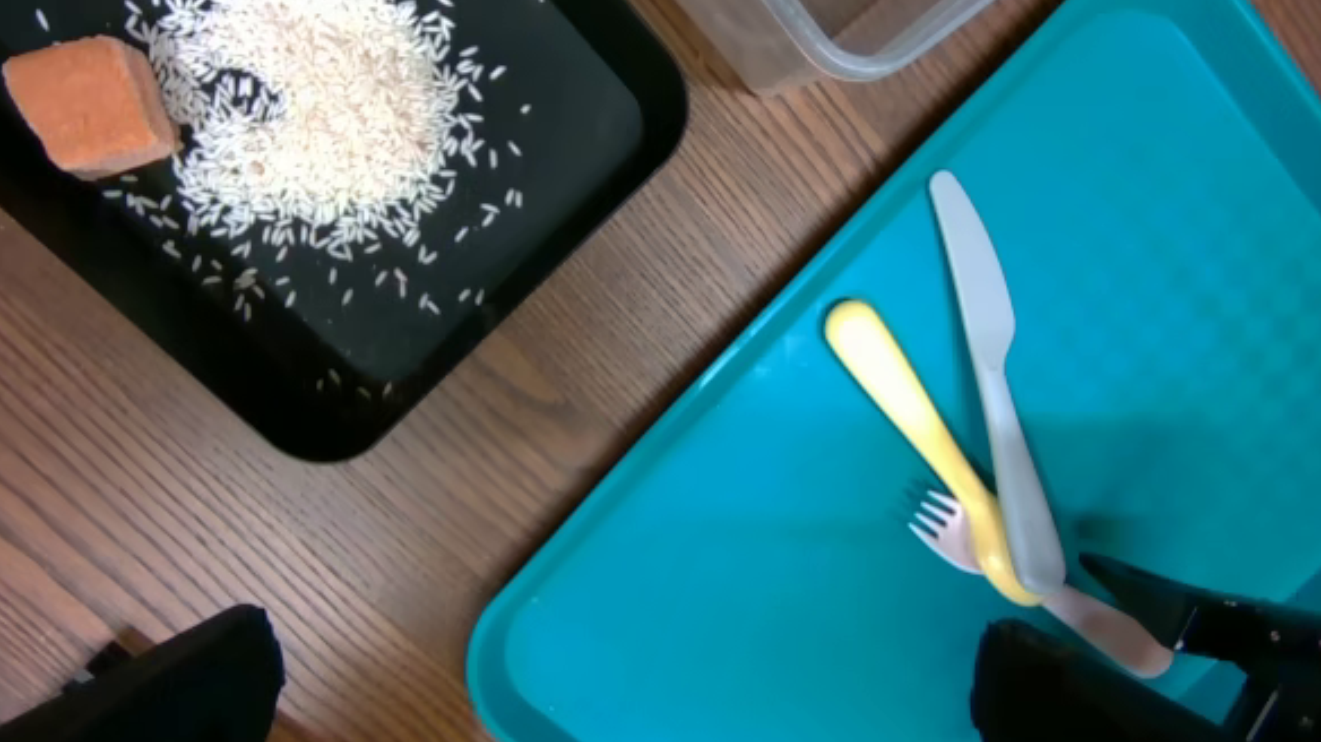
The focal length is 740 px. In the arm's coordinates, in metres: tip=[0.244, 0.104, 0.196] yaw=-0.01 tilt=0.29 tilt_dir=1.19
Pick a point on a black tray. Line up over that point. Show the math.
Black tray: at (562, 114)
Going straight down, the gripper lands at: (571, 377)
Error right in the image ≈ -0.003 m
Error up in the image ≈ 0.099 m
Image right, in the arm's axes = (cos(yaw), sin(yaw)) = (cos(-0.01), sin(-0.01)) = (1.000, -0.010)
Image up, in the arm's axes = (-sin(yaw), cos(yaw)) = (0.010, 1.000)
Move = error right × image right + error up × image up = -0.003 × (1.000, -0.010) + 0.099 × (0.010, 1.000) = (-0.002, 0.099) m
Target = tip + move = (0.244, 0.104) + (-0.002, 0.099) = (0.242, 0.203) m
Length of the move = √((-0.002)² + 0.099²) = 0.099 m
Already lined up (within 0.02 m)? 0.099 ≥ 0.02, so no
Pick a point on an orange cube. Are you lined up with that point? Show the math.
Orange cube: at (96, 100)
Going straight down, the gripper lands at: (571, 377)
Error right in the image ≈ -0.153 m
Error up in the image ≈ 0.096 m
Image right, in the arm's axes = (cos(yaw), sin(yaw)) = (cos(-0.01), sin(-0.01)) = (1.000, -0.010)
Image up, in the arm's axes = (-sin(yaw), cos(yaw)) = (0.010, 1.000)
Move = error right × image right + error up × image up = -0.153 × (1.000, -0.010) + 0.096 × (0.010, 1.000) = (-0.152, 0.098) m
Target = tip + move = (0.244, 0.104) + (-0.152, 0.098) = (0.092, 0.202) m
Length of the move = √((-0.152)² + 0.098²) = 0.181 m
Lined up (within 0.02 m)? 0.181 ≥ 0.02, so no
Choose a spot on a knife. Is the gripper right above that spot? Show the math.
Knife: at (989, 363)
Going straight down, the gripper lands at: (571, 377)
Error right in the image ≈ 0.172 m
Error up in the image ≈ 0.006 m
Image right, in the arm's axes = (cos(yaw), sin(yaw)) = (cos(-0.01), sin(-0.01)) = (1.000, -0.010)
Image up, in the arm's axes = (-sin(yaw), cos(yaw)) = (0.010, 1.000)
Move = error right × image right + error up × image up = 0.172 × (1.000, -0.010) + 0.006 × (0.010, 1.000) = (0.172, 0.004) m
Target = tip + move = (0.244, 0.104) + (0.172, 0.004) = (0.416, 0.108) m
Length of the move = √(0.172² + 0.004²) = 0.172 m
Lined up (within 0.02 m)? 0.172 ≥ 0.02, so no
